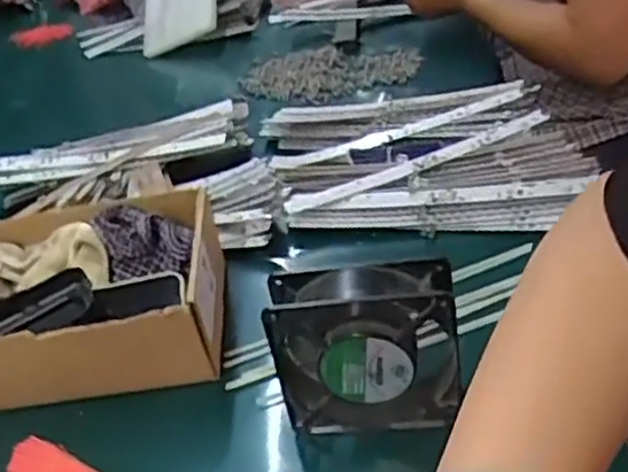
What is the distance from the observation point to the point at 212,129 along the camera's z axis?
85.7cm

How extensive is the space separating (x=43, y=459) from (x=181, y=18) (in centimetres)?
87.3

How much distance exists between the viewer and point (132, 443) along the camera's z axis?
55.4 cm

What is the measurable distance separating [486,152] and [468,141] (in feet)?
0.093

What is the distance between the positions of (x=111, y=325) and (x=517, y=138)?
1.448 ft

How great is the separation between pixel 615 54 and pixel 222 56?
0.587 m

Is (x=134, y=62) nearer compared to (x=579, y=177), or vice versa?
(x=579, y=177)

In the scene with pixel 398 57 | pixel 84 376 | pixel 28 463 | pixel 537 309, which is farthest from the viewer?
pixel 398 57

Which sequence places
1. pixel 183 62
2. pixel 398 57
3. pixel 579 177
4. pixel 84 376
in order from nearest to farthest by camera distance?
1. pixel 84 376
2. pixel 579 177
3. pixel 398 57
4. pixel 183 62

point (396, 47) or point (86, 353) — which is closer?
point (86, 353)

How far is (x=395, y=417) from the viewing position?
530mm

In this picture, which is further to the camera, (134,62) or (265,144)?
(134,62)

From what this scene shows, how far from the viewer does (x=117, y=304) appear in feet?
2.060

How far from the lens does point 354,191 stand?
750mm

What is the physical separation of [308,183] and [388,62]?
35.2 cm

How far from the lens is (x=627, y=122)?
101.0 centimetres

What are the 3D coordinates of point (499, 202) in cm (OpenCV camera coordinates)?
(16.7, -2.9, 70.6)

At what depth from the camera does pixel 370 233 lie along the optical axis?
72.8 centimetres

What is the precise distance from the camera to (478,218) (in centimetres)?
70.9

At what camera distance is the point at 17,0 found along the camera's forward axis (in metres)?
1.672

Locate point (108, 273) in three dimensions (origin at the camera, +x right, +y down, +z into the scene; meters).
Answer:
(-0.178, 0.033, 0.658)

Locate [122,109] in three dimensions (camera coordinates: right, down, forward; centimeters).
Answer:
(-33.6, -22.1, 134.5)

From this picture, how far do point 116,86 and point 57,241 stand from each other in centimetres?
71.6
